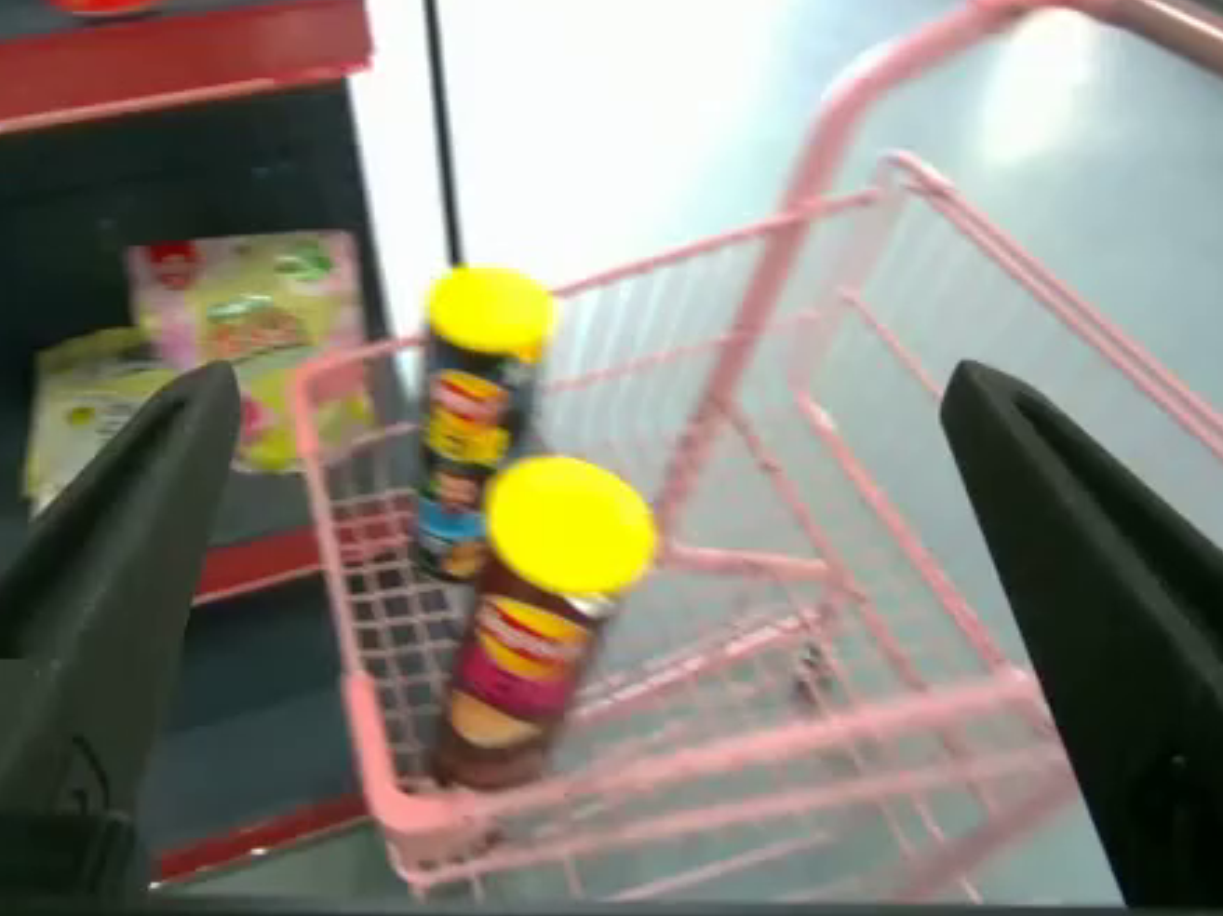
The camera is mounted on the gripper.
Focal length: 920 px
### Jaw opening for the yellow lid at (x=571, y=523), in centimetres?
Around 6.6 centimetres across.

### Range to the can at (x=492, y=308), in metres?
About 0.465 metres.

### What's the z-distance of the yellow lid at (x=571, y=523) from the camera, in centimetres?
It's about 34.9 centimetres away.

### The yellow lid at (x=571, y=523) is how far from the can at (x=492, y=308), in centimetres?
Just about 15.5 centimetres.

